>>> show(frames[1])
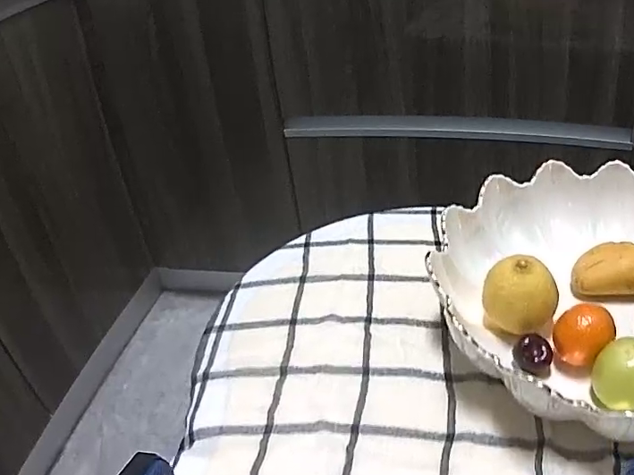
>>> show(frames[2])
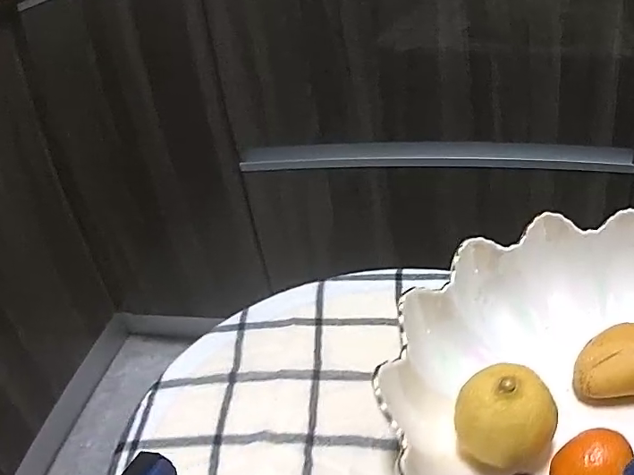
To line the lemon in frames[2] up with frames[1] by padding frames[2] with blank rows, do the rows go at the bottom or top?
Bottom
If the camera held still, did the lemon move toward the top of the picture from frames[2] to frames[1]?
Yes
